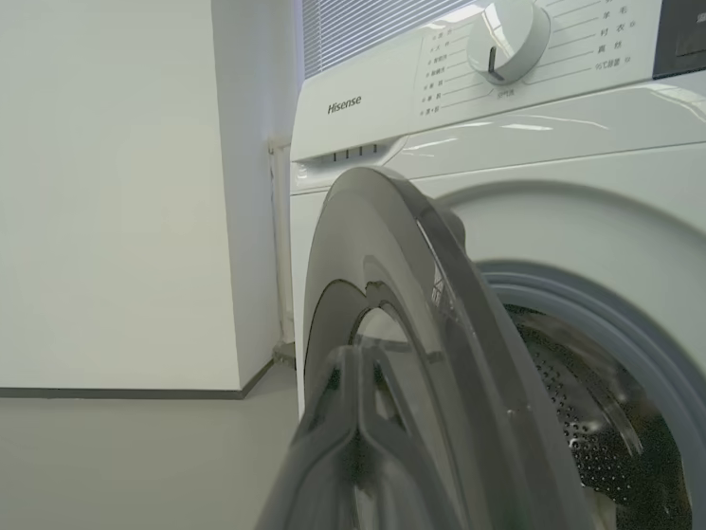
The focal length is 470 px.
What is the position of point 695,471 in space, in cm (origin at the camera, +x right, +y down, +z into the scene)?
(19.6, 11.8, 26.1)

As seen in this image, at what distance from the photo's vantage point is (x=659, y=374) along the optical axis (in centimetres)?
27.1

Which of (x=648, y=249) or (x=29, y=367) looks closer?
(x=648, y=249)

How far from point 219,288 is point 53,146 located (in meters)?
0.713

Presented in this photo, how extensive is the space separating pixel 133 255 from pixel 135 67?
0.584m

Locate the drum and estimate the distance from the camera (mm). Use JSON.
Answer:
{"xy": [618, 437], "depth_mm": 298}

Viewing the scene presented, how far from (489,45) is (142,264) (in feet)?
4.727

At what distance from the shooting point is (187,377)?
1.562 metres

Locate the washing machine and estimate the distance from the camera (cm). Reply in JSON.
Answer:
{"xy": [683, 191], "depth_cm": 24.3}

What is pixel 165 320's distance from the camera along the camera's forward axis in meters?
1.524

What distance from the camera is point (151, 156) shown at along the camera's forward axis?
4.684ft

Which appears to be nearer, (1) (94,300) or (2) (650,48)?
(2) (650,48)

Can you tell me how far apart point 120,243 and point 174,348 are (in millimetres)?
391

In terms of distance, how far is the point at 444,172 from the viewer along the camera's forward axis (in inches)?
13.73

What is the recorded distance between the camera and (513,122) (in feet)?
1.017

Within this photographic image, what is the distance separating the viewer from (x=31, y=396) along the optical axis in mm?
1617

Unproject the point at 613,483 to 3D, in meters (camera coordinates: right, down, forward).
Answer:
(0.173, 0.145, 0.304)

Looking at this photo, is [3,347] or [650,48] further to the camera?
[3,347]

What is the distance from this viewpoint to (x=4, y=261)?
155.9cm
